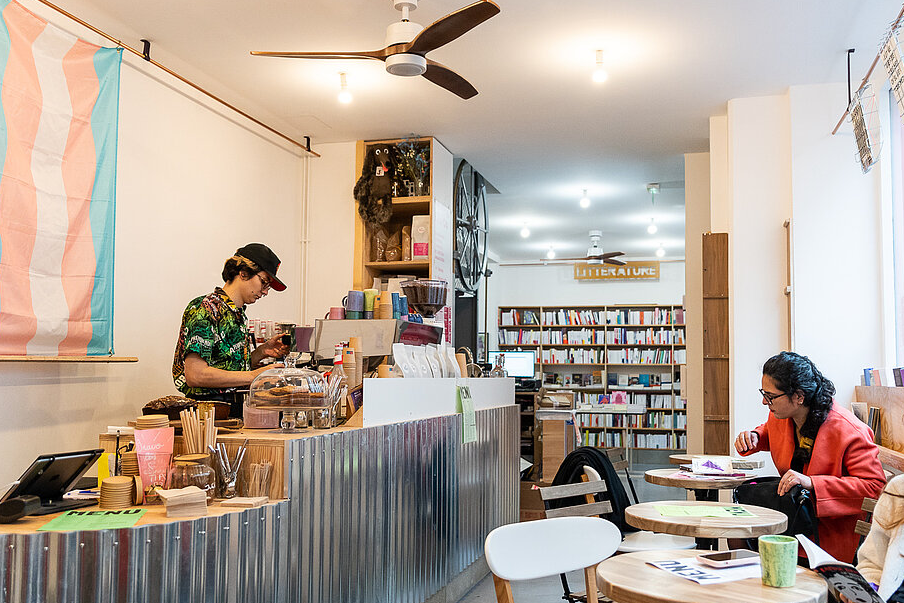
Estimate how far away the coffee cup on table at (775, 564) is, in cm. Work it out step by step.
Endpoints: (778, 534), (778, 587)
True size ≈ 13.7 cm
Size in the image = 587 - 534 = 53 px
Focal length ≈ 780 px
Depth = focal length × true size / size in the image = 780 × 13.7 / 53 = 201.6 cm
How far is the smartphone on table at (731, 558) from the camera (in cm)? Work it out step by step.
Endpoints: (700, 562), (759, 554)
True size ≈ 17.9 cm
Size in the image = √((759 - 700)² + (562 - 554)²) = 60 px
Depth = focal length × true size / size in the image = 780 × 17.9 / 60 = 232.7 cm
